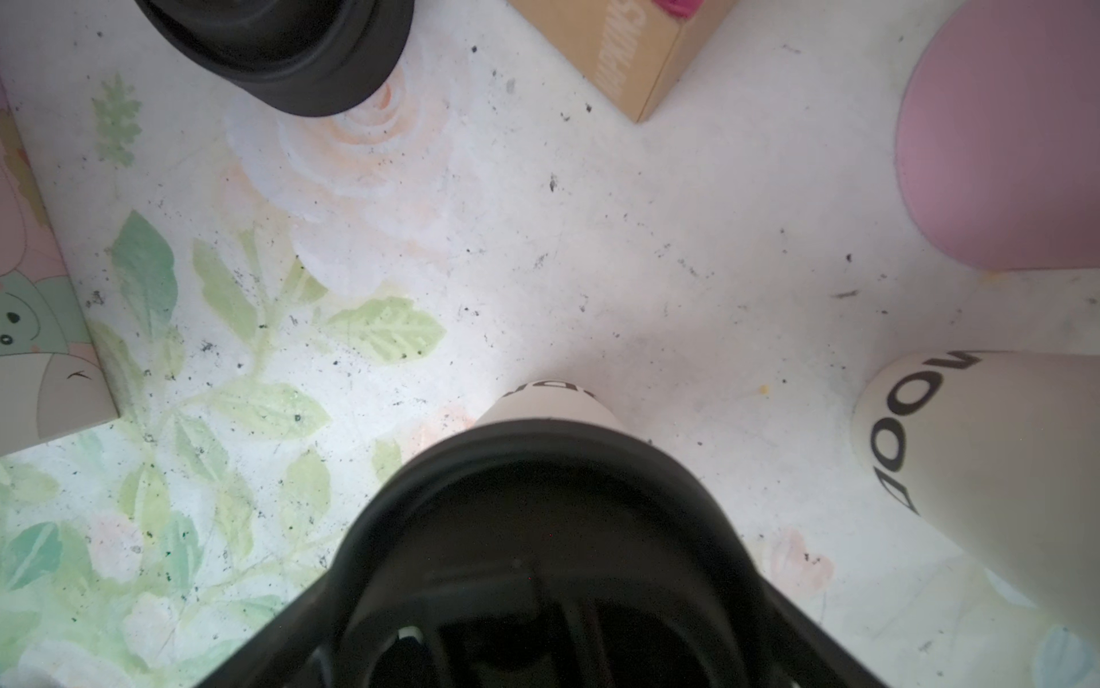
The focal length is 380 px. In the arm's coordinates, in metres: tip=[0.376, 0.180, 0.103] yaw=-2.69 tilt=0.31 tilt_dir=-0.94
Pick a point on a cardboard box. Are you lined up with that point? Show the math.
Cardboard box: pixel (632, 46)
Spot straight below the gripper: (553, 441)
Error right in the image ≈ 0.024 m
Error up in the image ≈ 0.135 m
Image right, in the arm's axes = (cos(yaw), sin(yaw)) = (cos(-2.69), sin(-2.69)) = (-0.900, -0.436)
Image up, in the arm's axes = (-sin(yaw), cos(yaw)) = (0.436, -0.900)
Move = error right × image right + error up × image up = 0.024 × (-0.900, -0.436) + 0.135 × (0.436, -0.900) = (0.037, -0.132) m
Target = tip + move = (0.376, 0.180) + (0.037, -0.132) = (0.413, 0.048) m
Distance to move = √(0.037² + (-0.132)²) = 0.137 m
Lined up (within 0.02 m)? 0.137 ≥ 0.02, so no
